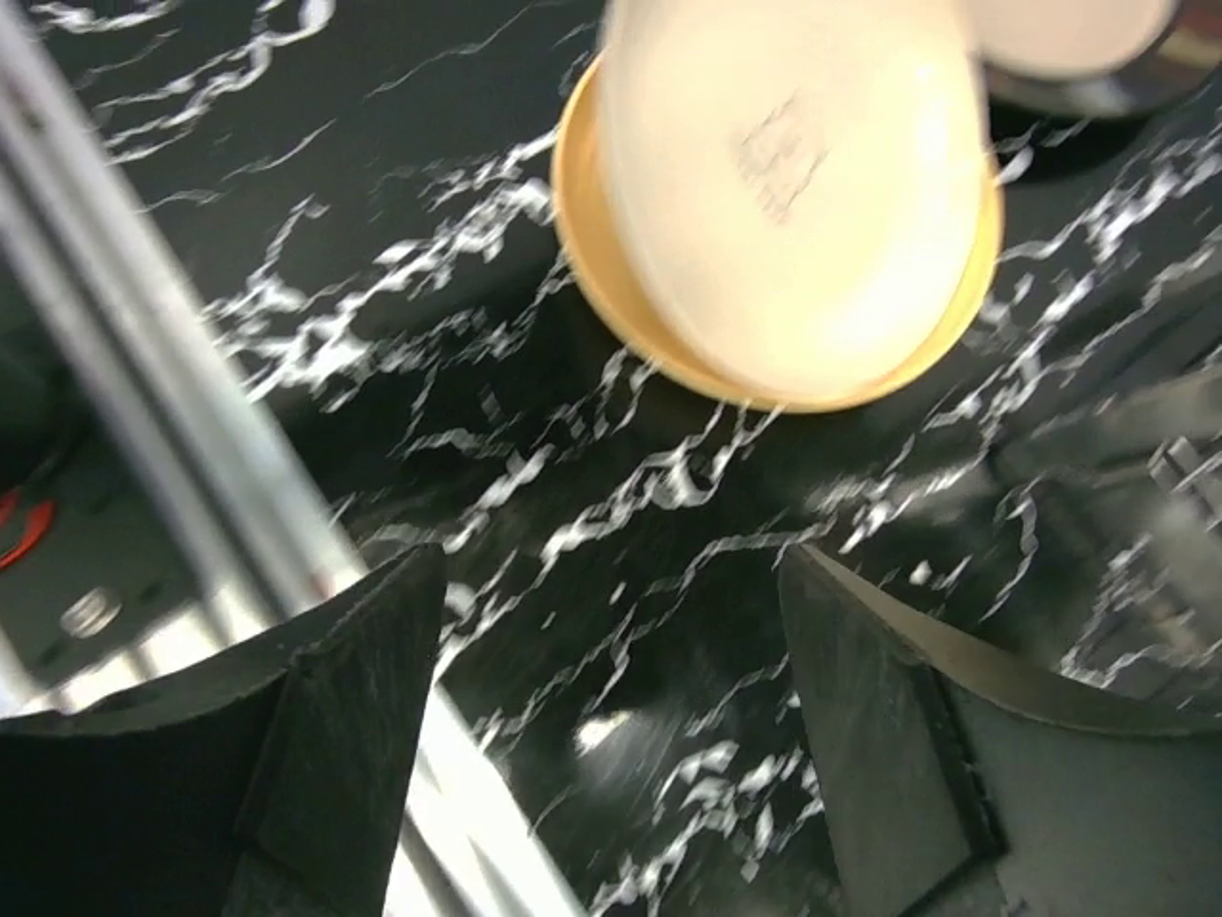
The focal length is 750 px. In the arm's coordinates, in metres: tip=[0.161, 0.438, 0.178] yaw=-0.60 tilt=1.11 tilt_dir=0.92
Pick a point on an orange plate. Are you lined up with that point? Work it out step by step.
Orange plate: pixel (604, 276)
Going straight down, the gripper lands at: (575, 609)
Offset right in the image ≈ 0.009 m
Offset up in the image ≈ 0.132 m
Image right, in the arm's axes = (cos(yaw), sin(yaw)) = (cos(-0.60), sin(-0.60)) = (0.825, -0.565)
Image up, in the arm's axes = (-sin(yaw), cos(yaw)) = (0.565, 0.825)
Move = offset right · image right + offset up · image up = 0.009 · (0.825, -0.565) + 0.132 · (0.565, 0.825) = (0.082, 0.104) m
Goal = tip + move = (0.161, 0.438) + (0.082, 0.104) = (0.243, 0.542) m
Distance to move = √(0.082² + 0.104²) = 0.132 m
Lined up (within 0.02 m)? 0.132 ≥ 0.02, so no
